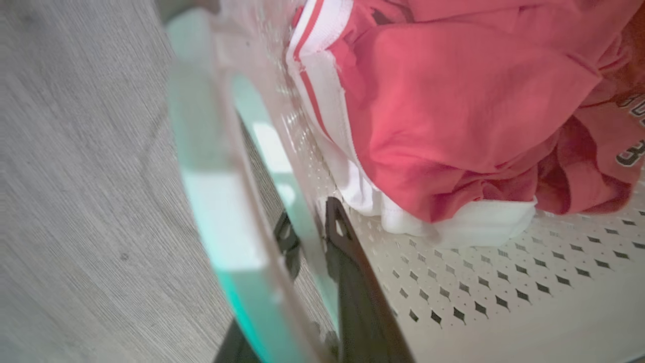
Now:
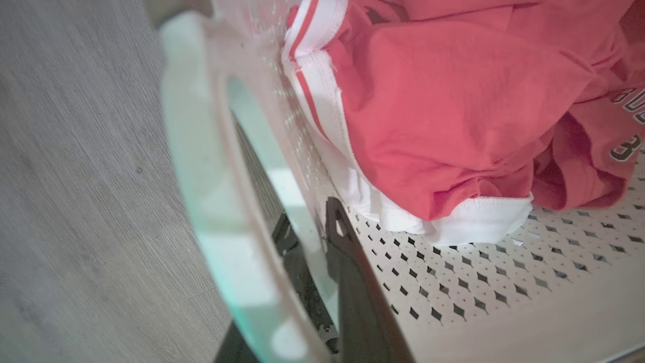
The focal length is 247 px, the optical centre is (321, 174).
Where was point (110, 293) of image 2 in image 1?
out of view
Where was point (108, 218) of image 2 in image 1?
[92, 307]
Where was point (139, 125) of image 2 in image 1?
[120, 205]
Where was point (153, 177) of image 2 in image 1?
[143, 264]
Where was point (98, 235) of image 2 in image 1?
[82, 323]
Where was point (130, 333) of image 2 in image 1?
out of view
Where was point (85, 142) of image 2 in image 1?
[52, 225]
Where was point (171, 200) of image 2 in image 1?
[166, 288]
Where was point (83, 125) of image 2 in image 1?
[46, 204]
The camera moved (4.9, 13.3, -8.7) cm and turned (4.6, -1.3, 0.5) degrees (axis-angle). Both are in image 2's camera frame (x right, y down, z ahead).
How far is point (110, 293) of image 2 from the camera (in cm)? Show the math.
Match in image 1: out of view, so can't triangulate
Depth ≈ 42.1 cm
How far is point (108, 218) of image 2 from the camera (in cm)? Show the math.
Match in image 1: (92, 307)
Lens distortion: too large to triangulate
Depth ≈ 39.1 cm
